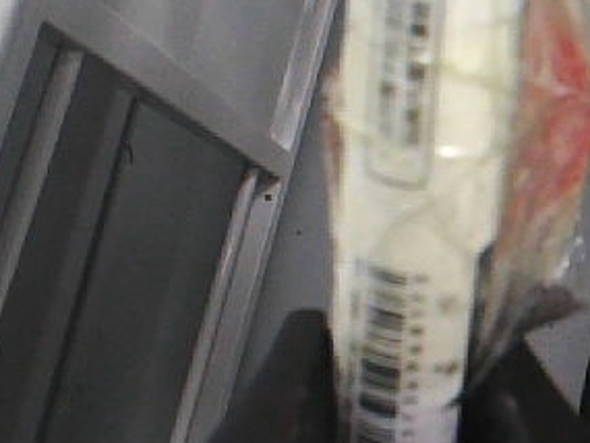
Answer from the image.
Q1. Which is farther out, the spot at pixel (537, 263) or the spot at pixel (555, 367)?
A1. The spot at pixel (555, 367).

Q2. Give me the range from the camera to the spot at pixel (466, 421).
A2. 99 mm.

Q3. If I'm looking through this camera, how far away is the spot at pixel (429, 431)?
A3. 91 mm.

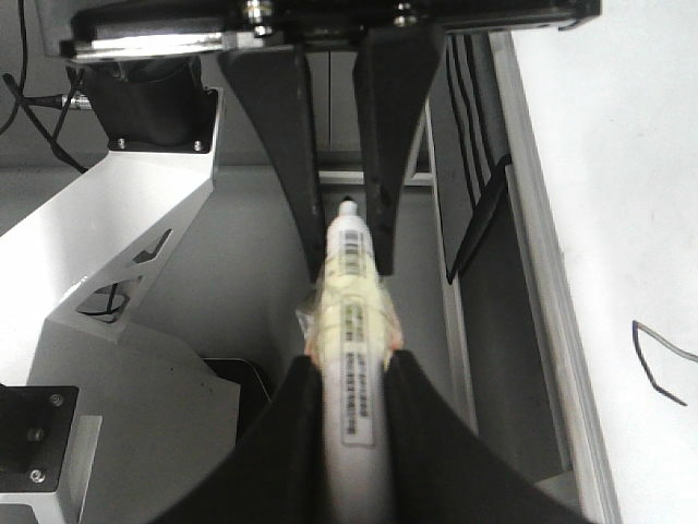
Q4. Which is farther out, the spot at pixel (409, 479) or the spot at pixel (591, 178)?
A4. The spot at pixel (591, 178).

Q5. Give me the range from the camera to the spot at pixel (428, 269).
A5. 1277 mm.

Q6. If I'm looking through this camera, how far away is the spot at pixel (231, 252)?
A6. 1305 mm.

